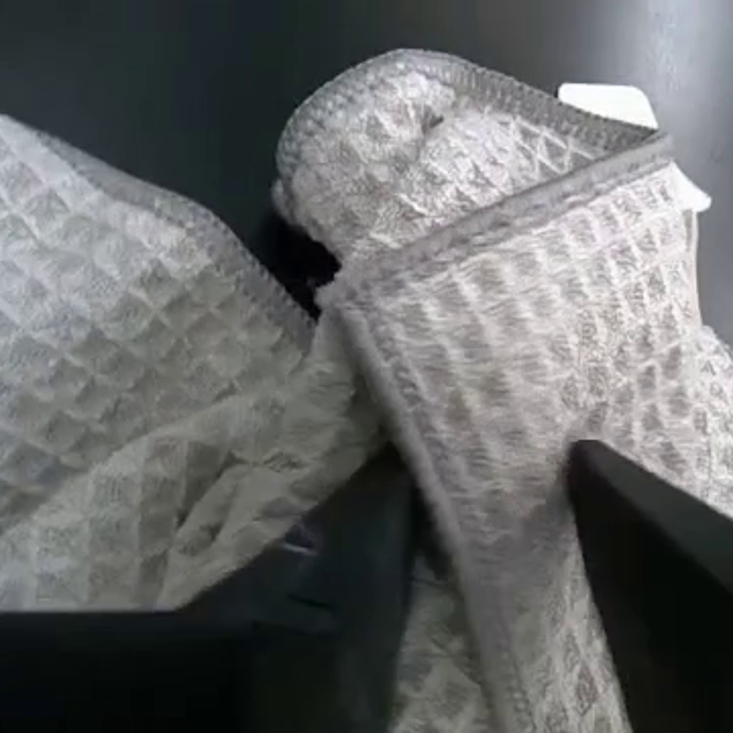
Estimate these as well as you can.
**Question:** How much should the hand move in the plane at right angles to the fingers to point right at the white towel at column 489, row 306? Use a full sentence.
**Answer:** To point right at the white towel at column 489, row 306, I need to shift 0.004 metres to the left and 0.029 metres up.

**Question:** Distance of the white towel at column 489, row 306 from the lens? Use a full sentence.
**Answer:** In this image, the depth of the white towel at column 489, row 306 is roughly 0.097 metres.

